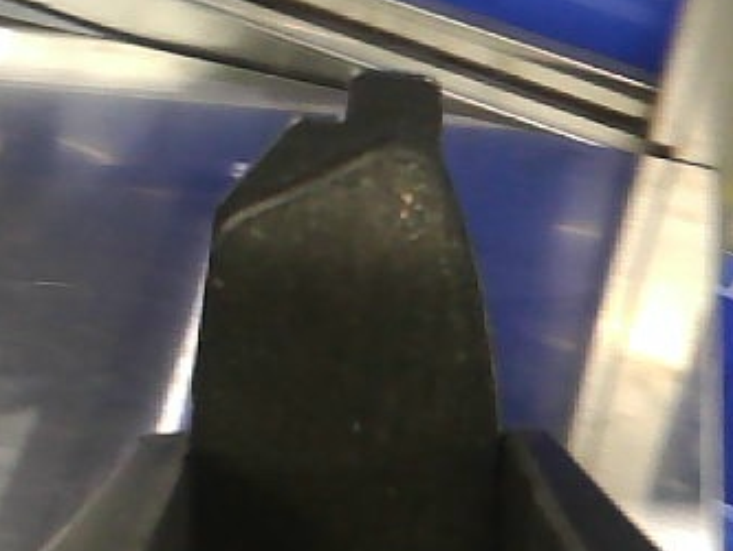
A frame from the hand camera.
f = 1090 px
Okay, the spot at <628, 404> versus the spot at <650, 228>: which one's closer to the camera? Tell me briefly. Looks like the spot at <628, 404>.
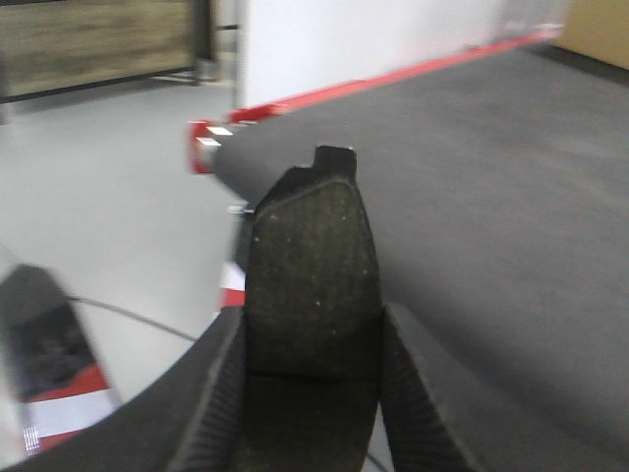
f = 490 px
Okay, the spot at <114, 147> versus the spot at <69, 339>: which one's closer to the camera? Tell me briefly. Looks like the spot at <69, 339>.
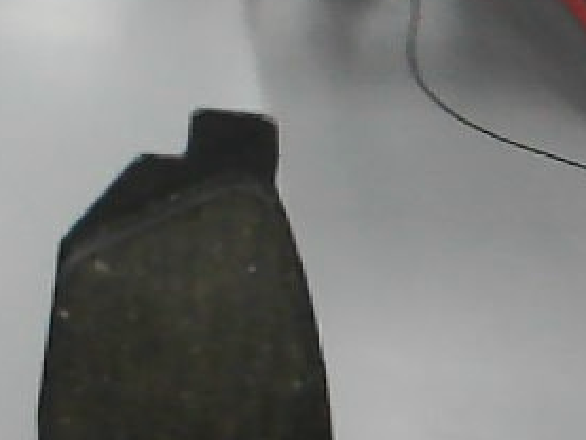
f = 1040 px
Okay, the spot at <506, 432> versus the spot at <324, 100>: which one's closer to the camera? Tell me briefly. Looks like the spot at <506, 432>.
